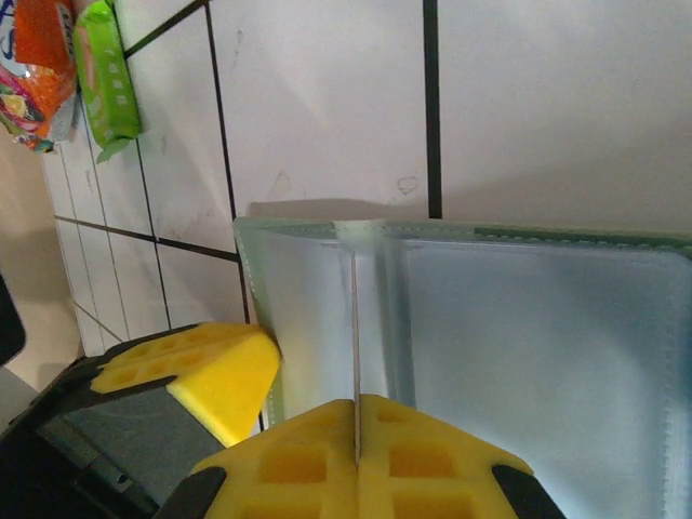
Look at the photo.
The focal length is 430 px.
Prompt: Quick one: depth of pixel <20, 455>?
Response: 13.1 centimeters

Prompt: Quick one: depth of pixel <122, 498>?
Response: 14.7 centimeters

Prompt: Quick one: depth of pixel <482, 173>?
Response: 9.3 centimeters

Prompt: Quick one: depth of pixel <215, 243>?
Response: 19.4 centimeters

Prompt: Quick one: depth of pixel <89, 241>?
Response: 37.7 centimeters

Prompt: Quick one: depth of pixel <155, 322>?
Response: 28.6 centimeters

